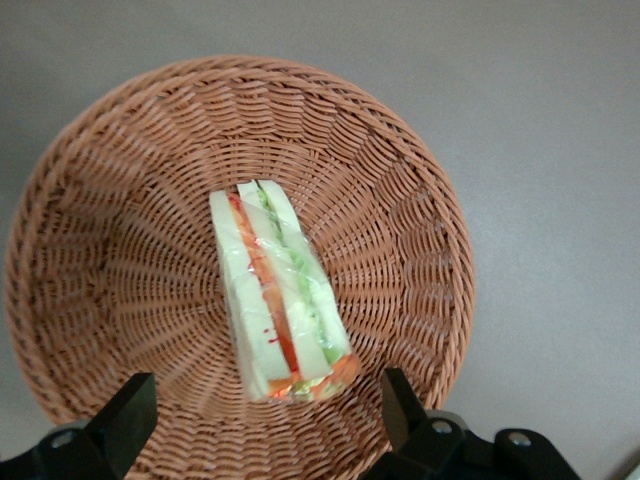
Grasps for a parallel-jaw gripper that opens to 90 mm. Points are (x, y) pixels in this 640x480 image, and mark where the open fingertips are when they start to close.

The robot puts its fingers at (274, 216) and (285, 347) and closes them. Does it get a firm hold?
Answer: No

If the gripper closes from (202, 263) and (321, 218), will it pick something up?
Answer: Yes

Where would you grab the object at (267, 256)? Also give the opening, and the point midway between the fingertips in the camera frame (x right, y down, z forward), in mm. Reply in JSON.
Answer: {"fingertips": [[214, 297], [345, 268]], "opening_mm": 83, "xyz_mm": [-26, 23, 239]}

